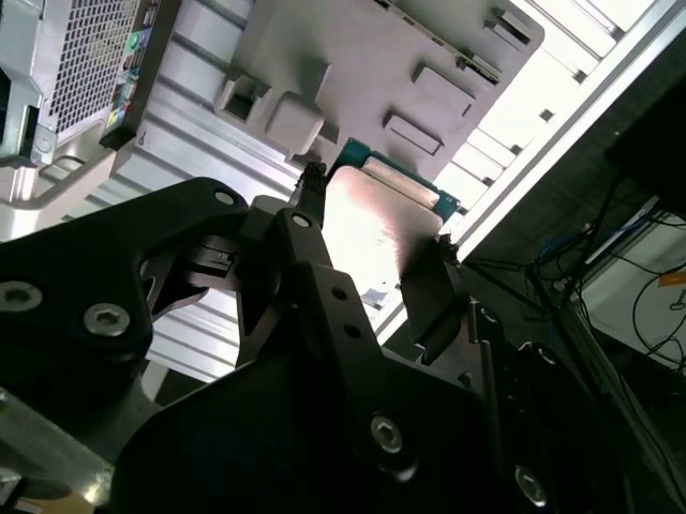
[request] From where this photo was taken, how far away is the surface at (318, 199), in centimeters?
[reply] 12.7 cm
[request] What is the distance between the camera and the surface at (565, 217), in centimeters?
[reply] 139.8 cm
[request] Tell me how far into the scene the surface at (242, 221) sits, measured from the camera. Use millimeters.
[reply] 106 mm
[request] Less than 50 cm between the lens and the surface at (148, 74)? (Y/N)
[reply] Y
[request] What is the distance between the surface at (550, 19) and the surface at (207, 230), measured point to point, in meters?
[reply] 0.373 m
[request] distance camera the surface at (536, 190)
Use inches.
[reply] 53.1 in
